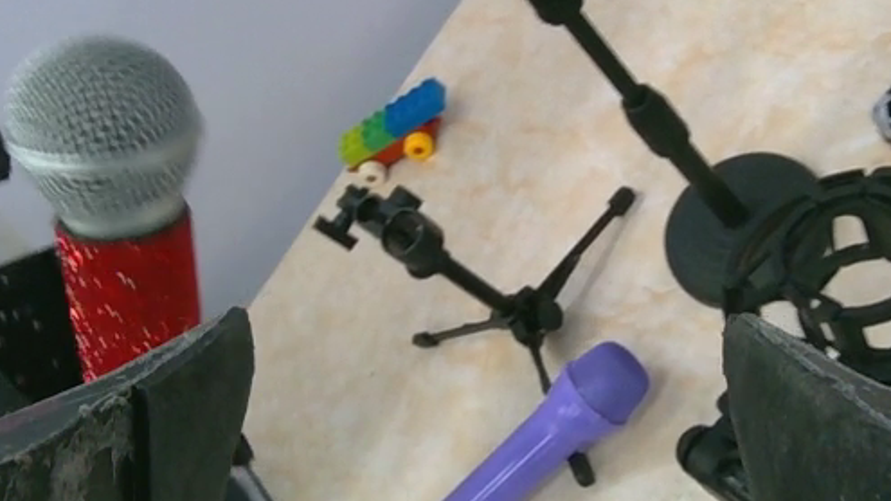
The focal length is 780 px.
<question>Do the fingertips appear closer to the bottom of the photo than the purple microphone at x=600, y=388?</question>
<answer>no</answer>
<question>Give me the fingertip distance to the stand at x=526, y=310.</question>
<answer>0.392 m</answer>
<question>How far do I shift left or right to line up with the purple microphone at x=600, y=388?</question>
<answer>right by 0.057 m</answer>
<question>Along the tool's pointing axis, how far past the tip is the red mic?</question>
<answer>0.076 m</answer>
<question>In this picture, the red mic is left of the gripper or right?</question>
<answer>left</answer>
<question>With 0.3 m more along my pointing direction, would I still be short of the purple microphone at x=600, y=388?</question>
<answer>no</answer>
